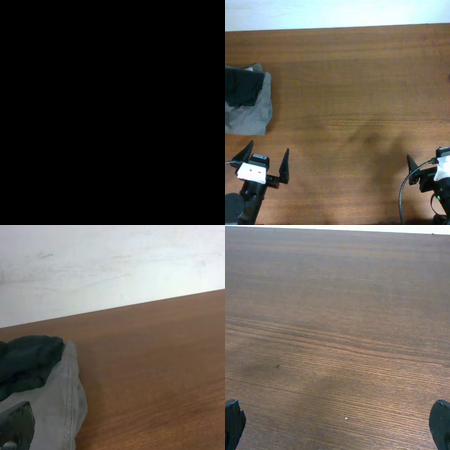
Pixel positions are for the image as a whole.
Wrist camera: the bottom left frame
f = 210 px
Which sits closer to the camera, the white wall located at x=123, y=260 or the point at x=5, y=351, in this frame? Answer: the point at x=5, y=351
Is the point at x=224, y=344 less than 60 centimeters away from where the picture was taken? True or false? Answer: true
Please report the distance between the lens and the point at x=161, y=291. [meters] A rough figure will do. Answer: about 0.64 meters
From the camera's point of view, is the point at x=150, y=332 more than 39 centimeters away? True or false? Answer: true
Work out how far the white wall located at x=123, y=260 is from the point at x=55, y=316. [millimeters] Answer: about 252 millimeters
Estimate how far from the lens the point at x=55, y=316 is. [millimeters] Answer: about 627 millimeters
